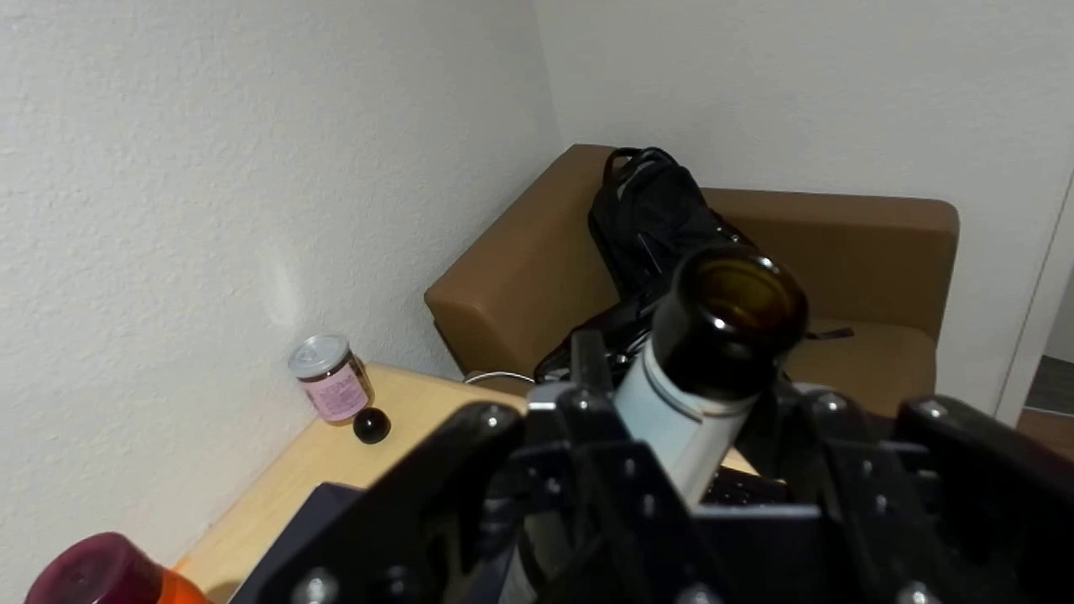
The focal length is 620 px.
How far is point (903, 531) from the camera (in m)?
0.085
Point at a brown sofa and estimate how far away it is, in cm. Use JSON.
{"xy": [838, 235], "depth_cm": 120.7}
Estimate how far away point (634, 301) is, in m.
0.927
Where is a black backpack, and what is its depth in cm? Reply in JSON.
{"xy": [650, 210], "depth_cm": 113.3}
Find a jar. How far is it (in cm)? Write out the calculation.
Location: (340, 390)
Opposite edges: (308, 338), (355, 415)
Span in pixels = √((355 − 308)² + (415 − 338)²) = 90 px
Real span ≈ 13.0 cm
Depth = focal length × real span ÷ span in pixels = 620 × 13.0 ÷ 90 = 89.6 cm
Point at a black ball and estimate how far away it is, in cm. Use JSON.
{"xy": [371, 425], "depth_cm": 86.1}
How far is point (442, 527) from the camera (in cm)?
9.7
